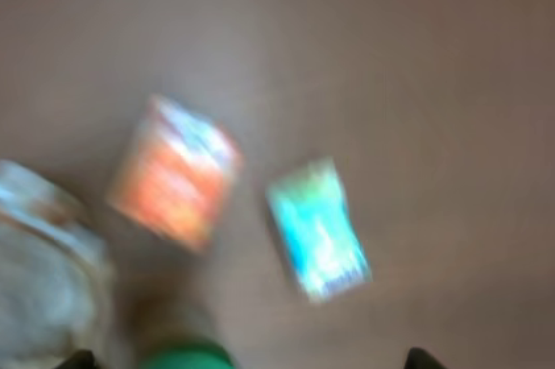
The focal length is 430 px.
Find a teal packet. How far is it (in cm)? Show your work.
Position in the image: (306, 197)
Edges: (285, 244), (348, 220)
Size in the image = sqrt((348 - 285)**2 + (244 - 220)**2) = 67 px
Physical size ~ 4.7 cm
Distance from the camera = focal length * physical size / size in the image = 430 * 4.7 / 67 = 30.2 cm
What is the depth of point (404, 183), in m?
0.336
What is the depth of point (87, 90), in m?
0.285
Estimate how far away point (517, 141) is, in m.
0.352
